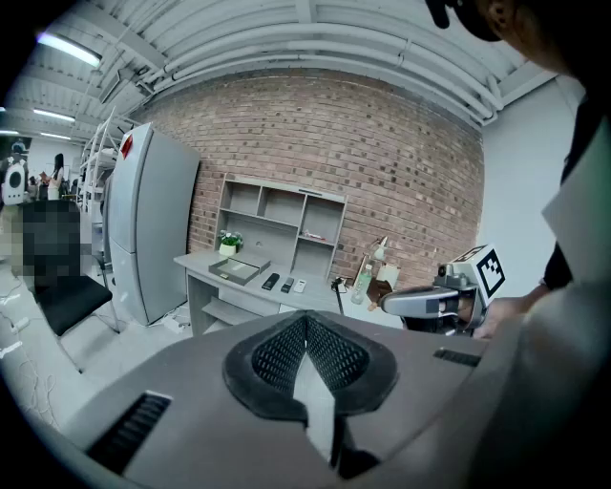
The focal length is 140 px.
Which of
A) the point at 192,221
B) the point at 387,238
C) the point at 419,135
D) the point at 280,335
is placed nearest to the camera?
the point at 280,335

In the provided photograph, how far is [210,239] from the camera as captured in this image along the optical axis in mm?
1178

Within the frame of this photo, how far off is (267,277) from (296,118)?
1225 millimetres

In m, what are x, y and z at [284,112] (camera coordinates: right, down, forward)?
(-0.167, -1.082, 0.946)

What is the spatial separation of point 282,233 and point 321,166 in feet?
1.91

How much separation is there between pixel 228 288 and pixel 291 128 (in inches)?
48.18

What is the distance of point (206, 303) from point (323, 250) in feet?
3.43

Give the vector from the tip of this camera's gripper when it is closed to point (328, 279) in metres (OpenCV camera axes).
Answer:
(0.178, 0.223, 0.948)

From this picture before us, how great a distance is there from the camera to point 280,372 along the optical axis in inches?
2.58

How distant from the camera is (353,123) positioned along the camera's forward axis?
907 mm

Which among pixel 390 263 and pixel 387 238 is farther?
pixel 390 263

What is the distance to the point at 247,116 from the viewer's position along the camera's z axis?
97.8 cm

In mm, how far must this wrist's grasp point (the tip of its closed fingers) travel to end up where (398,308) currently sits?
135

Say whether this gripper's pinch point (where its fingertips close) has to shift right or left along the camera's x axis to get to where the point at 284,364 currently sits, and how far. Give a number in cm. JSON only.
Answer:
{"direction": "left", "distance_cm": 2.0}

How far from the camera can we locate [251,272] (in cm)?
78.9

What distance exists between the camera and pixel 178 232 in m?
1.02

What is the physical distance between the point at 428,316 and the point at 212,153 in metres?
1.64

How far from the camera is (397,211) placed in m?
0.97

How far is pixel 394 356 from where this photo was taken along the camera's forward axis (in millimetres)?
42

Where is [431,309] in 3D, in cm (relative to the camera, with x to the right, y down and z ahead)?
(16.4, 8.7, 14.0)

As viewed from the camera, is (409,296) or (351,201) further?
(351,201)

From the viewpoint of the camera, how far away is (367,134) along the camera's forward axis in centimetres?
91.0

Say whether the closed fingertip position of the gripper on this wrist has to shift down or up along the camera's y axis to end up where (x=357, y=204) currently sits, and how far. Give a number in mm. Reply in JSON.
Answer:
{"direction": "up", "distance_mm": 332}

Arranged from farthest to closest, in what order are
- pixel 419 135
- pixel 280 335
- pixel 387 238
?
pixel 419 135, pixel 387 238, pixel 280 335

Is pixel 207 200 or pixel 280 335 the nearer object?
pixel 280 335

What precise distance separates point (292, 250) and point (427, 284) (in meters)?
1.22

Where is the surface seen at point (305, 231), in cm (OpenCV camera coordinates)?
(0.6, -8.0, 103.0)
